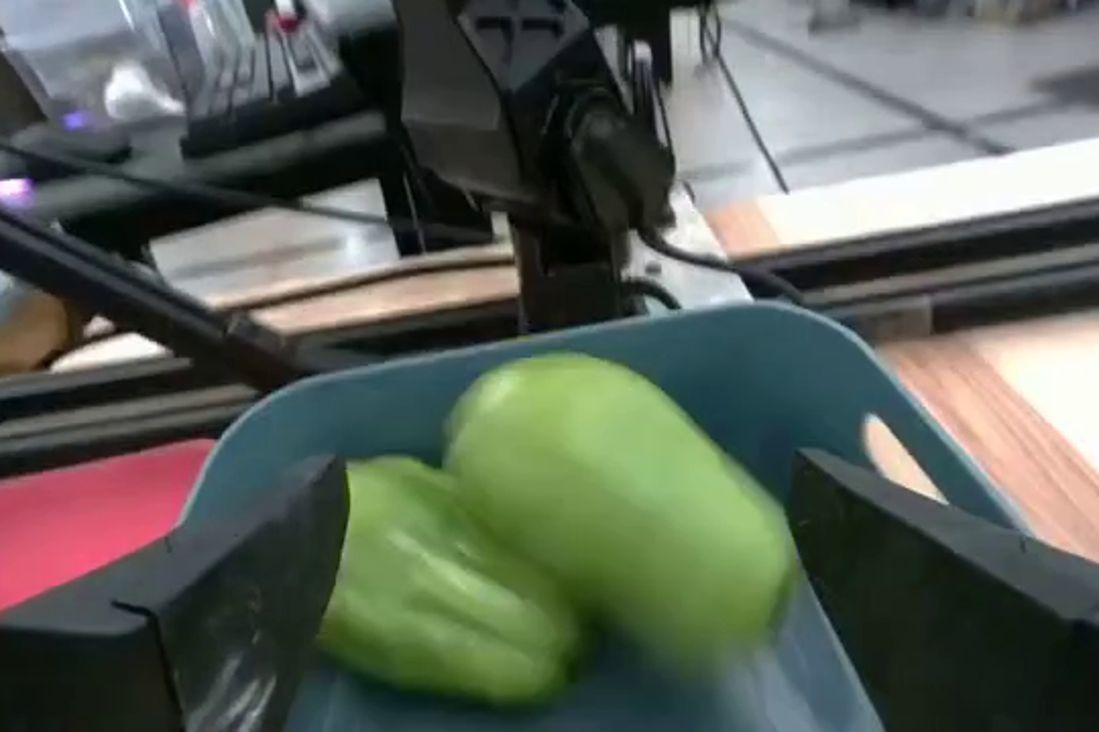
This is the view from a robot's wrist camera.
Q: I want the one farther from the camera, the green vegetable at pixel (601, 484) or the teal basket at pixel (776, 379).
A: the teal basket
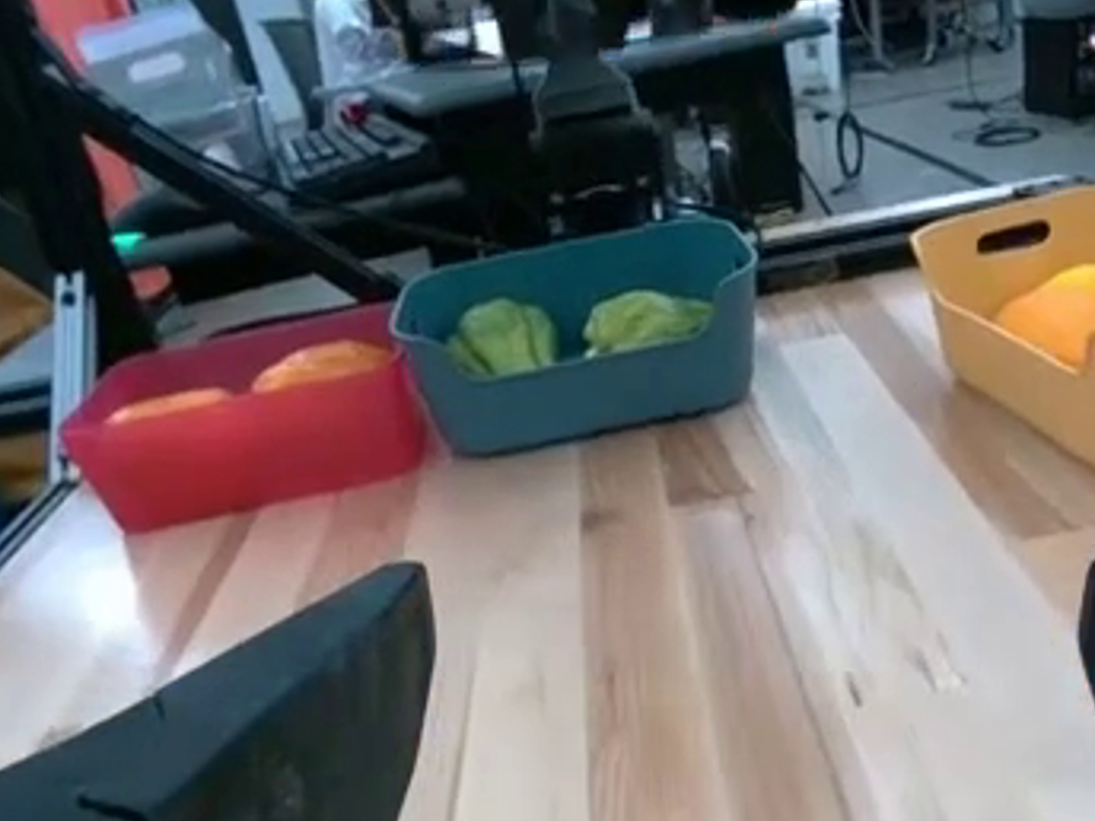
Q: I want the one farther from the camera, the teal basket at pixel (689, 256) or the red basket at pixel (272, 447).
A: the teal basket
